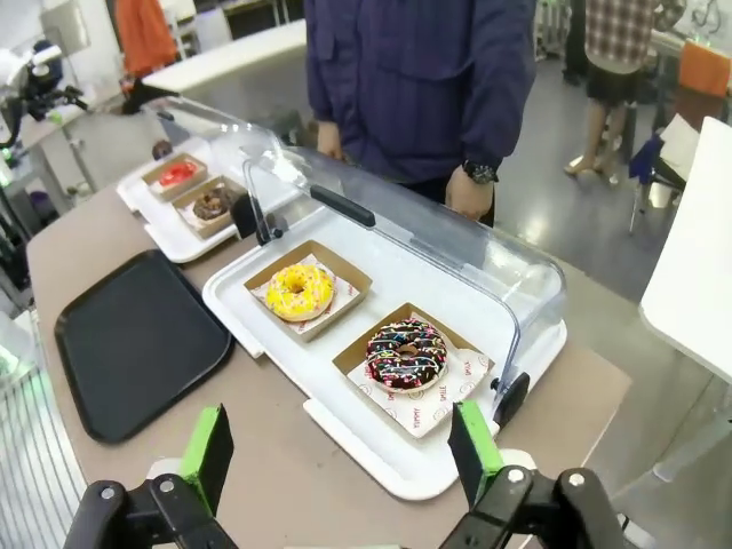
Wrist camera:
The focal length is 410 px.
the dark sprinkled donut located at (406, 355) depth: 19 inches
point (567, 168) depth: 93 inches
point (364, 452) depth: 16 inches
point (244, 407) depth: 19 inches
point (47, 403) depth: 24 inches
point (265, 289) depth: 23 inches
